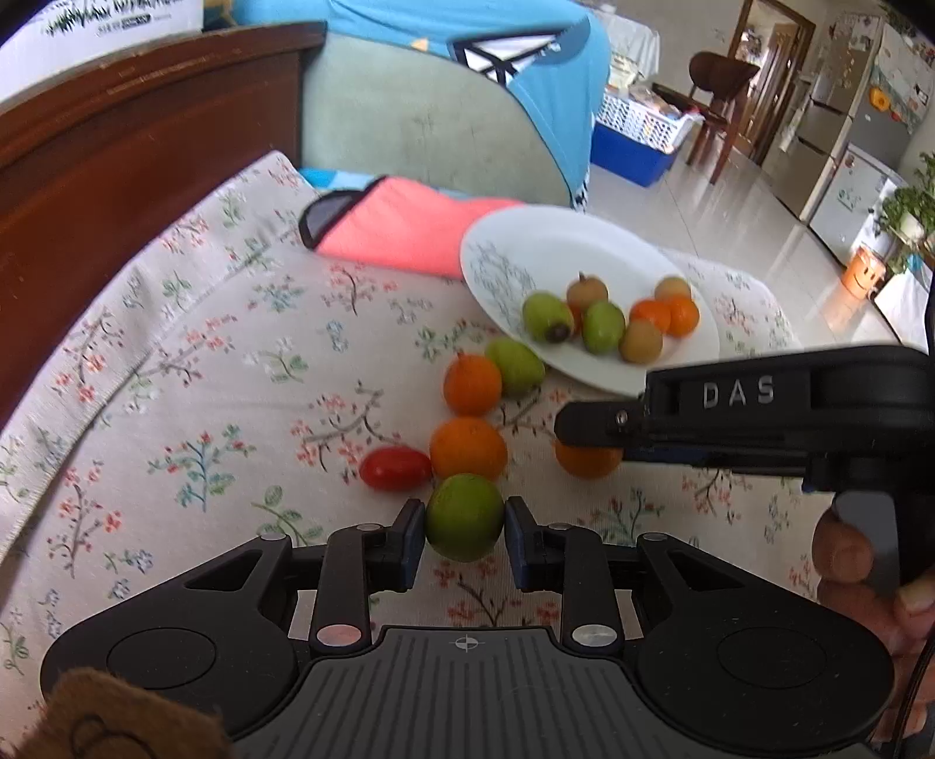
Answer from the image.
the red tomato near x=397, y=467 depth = 18.2 cm
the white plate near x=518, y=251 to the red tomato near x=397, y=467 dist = 20.5 cm
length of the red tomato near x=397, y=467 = 3.1 cm
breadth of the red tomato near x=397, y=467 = 2.0 cm
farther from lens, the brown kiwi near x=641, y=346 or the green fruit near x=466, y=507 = the brown kiwi
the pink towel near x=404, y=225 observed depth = 30.0 cm
